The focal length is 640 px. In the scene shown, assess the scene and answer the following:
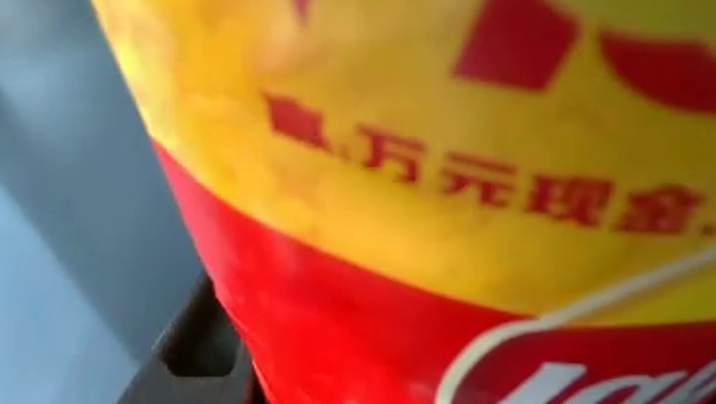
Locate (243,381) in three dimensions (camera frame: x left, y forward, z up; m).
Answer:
(0.015, 0.085, -0.024)

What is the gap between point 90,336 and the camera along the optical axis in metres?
0.30

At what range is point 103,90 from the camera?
419mm

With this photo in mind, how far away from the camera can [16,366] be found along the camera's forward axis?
0.959 feet

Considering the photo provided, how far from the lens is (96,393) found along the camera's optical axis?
0.28 metres

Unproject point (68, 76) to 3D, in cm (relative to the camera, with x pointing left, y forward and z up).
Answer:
(19.0, 43.3, 8.3)

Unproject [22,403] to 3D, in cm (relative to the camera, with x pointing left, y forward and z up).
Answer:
(14.3, 27.9, -8.6)

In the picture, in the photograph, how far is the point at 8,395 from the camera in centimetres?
28.2

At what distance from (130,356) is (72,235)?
0.09 metres

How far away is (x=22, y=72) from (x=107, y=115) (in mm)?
88

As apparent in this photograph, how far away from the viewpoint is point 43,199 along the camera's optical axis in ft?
1.19

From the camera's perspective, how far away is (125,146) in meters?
0.38

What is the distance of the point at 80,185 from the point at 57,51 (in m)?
0.14

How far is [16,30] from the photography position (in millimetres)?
474

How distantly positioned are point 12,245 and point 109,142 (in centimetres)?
8.0

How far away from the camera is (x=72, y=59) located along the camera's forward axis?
1.457 ft
